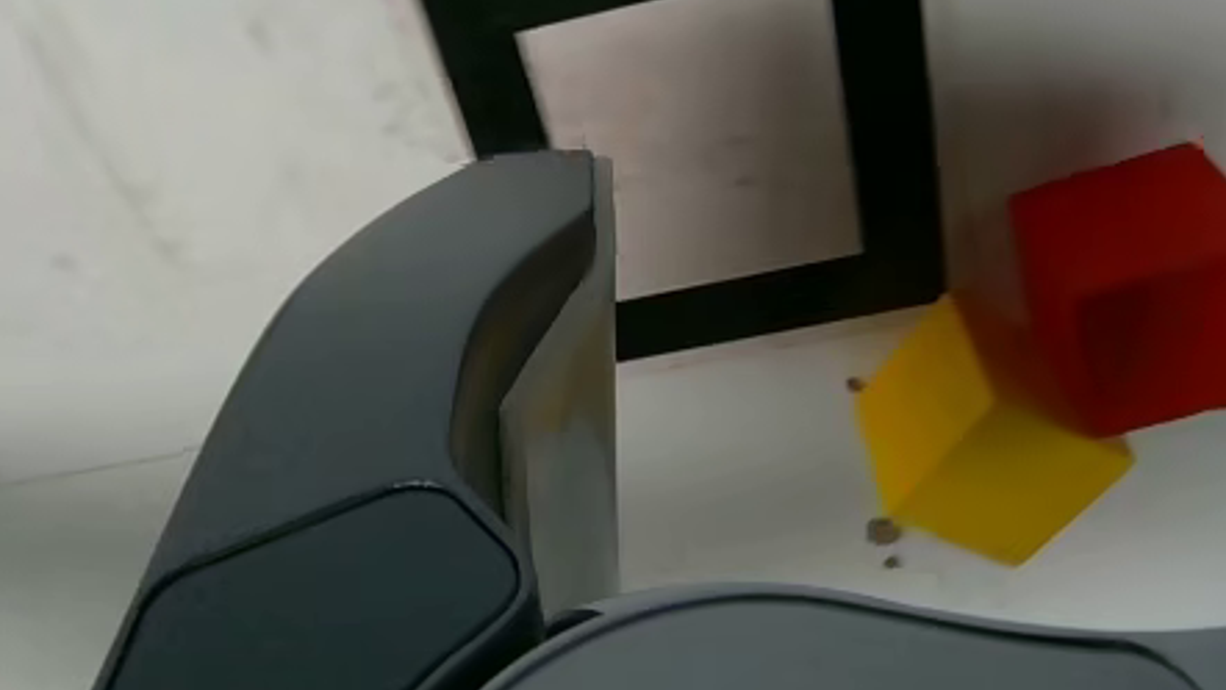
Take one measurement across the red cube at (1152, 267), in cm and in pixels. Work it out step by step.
Real size ≈ 5.4 cm
Endpoints: (1125, 162), (1190, 414)
Size in pixels = √((1190 - 1125)² + (414 - 162)²) = 260 px
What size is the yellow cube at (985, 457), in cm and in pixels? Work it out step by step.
Real size ≈ 5.3 cm
Endpoints: (889, 361), (1058, 530)
Size in pixels = √((1058 - 889)² + (530 - 361)²) = 239 px
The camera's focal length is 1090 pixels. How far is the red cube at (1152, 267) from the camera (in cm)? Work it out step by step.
Depth = focal length · real size / size in pixels = 1090 · 5.4 / 260 = 22.6 cm
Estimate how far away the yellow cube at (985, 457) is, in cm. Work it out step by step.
Depth = focal length · real size / size in pixels = 1090 · 5.3 / 239 = 24.2 cm
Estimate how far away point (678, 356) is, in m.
0.262
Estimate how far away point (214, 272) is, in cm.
25.2
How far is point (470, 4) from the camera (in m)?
0.211
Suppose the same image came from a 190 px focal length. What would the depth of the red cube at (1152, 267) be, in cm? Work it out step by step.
Depth = focal length · real size / size in pixels = 190 · 5.4 / 260 = 3.9 cm
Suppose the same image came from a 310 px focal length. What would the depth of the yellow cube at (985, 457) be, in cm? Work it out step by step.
Depth = focal length · real size / size in pixels = 310 · 5.3 / 239 = 6.9 cm
